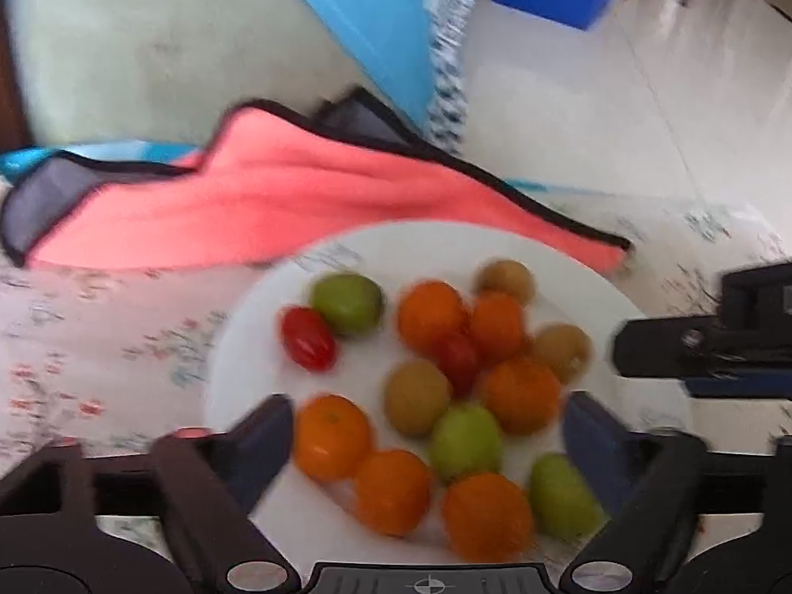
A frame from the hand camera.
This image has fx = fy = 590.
Prompt: Considering only the image's vertical axis, to reach the white plate at pixel (x=309, y=524), which way does the red tomato at pixel (x=309, y=345) need to move?
Response: down

Prompt: With the gripper camera view in mind, would the red tomato at pixel (x=309, y=345) be wider than 2 inches? True or false?
Response: false

